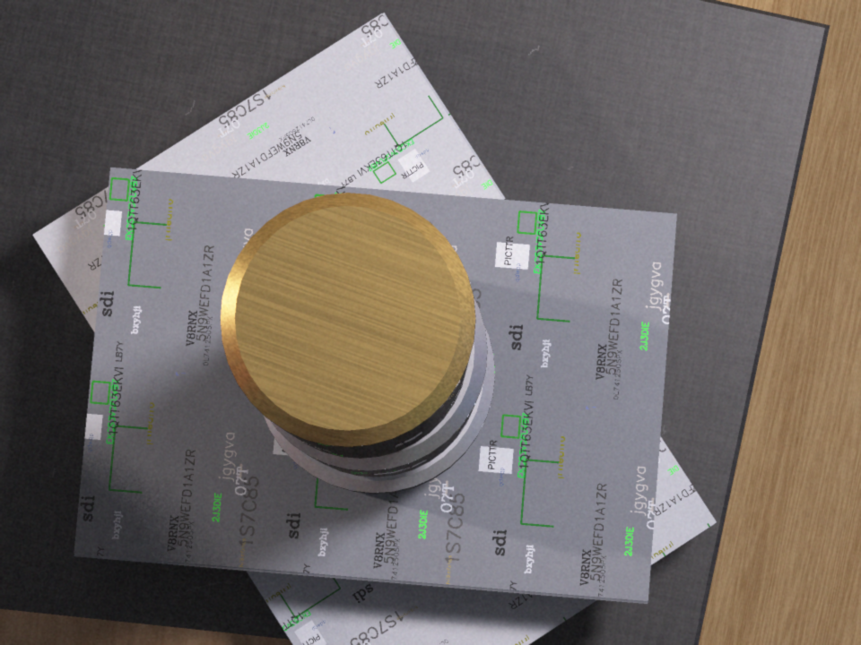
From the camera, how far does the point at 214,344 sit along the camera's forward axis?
0.883m

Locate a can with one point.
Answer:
[350,323]

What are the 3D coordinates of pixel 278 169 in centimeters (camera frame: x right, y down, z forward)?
(-5.8, -5.8, 91.6)

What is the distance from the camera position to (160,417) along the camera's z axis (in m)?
0.881

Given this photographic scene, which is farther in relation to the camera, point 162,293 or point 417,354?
point 162,293

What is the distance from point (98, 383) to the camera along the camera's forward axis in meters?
0.882

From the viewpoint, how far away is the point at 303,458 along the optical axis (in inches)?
33.31

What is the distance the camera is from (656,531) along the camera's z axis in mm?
905

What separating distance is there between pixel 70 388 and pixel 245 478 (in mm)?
101

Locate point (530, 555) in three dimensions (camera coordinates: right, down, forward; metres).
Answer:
(0.037, 0.085, 0.877)

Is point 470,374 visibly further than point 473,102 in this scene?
No

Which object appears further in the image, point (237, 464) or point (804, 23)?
point (804, 23)

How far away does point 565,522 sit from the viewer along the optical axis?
34.58 inches

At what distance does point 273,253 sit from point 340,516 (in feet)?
0.904

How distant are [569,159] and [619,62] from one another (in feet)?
0.143

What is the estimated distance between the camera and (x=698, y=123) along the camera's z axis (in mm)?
950

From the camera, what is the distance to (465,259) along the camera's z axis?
2.908 feet

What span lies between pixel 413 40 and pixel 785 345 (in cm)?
73.5
